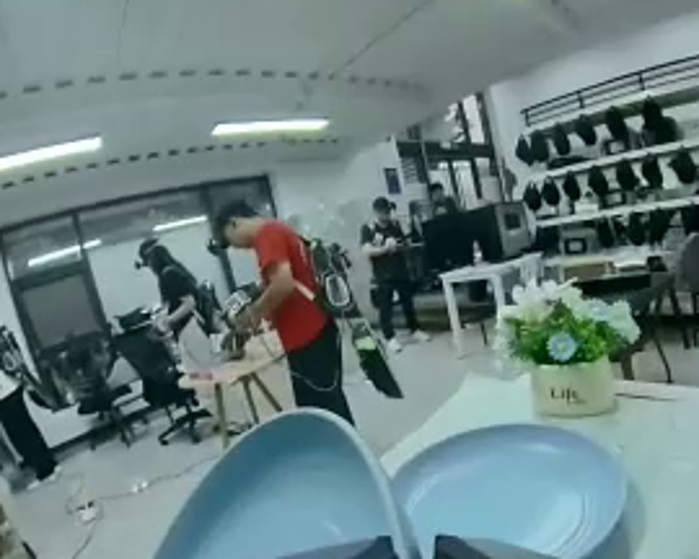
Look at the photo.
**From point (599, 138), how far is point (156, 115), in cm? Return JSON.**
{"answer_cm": 404.4}

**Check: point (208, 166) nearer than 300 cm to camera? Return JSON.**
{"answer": false}

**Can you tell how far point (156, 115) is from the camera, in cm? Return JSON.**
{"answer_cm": 371.6}

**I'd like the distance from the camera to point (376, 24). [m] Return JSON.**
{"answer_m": 3.064}

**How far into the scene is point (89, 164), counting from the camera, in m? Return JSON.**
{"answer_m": 4.294}

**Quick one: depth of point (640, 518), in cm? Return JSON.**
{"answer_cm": 25.6}

